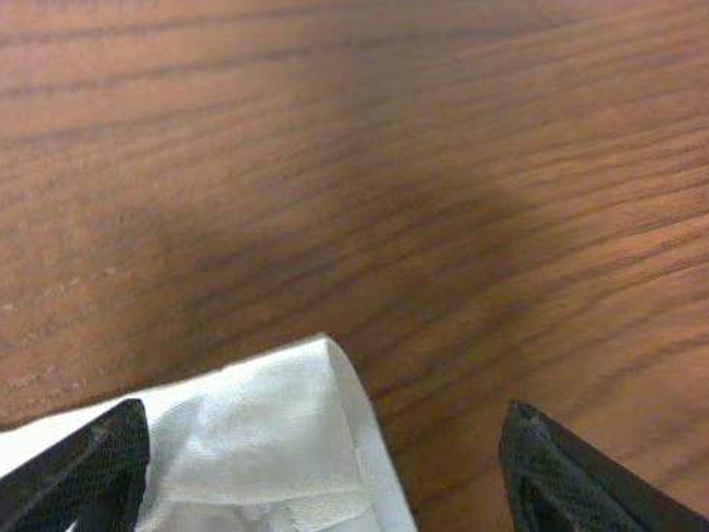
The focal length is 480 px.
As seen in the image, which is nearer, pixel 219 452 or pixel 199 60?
pixel 219 452

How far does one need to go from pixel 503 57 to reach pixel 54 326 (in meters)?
0.146

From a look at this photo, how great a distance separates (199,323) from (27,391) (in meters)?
0.043

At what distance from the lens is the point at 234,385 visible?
110 millimetres

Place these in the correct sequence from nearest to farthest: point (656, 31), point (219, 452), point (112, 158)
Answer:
point (219, 452) → point (112, 158) → point (656, 31)

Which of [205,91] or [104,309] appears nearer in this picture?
[104,309]

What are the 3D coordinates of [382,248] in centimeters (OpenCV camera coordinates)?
(0.7, -0.4, 12.6)

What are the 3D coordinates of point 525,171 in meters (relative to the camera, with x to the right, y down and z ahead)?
(0.047, -0.026, 0.137)

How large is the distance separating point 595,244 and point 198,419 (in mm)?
110

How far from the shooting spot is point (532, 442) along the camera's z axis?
85mm

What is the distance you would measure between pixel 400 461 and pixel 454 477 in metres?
0.013

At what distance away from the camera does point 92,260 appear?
0.118 m

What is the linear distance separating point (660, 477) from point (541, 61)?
0.116m

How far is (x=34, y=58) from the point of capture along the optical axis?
0.440 feet

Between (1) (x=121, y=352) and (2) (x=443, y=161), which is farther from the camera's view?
(2) (x=443, y=161)

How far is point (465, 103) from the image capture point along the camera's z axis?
14.2cm

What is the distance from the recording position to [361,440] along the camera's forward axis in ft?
0.361

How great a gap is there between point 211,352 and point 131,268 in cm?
3.0

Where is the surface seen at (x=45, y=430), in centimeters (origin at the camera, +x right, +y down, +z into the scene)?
(-7.0, 3.7, 10.5)

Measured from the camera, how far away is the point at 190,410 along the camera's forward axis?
10.7 cm

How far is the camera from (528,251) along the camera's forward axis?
130 mm

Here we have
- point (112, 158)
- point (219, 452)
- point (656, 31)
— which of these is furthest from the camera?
point (656, 31)

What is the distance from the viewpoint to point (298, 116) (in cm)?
13.6
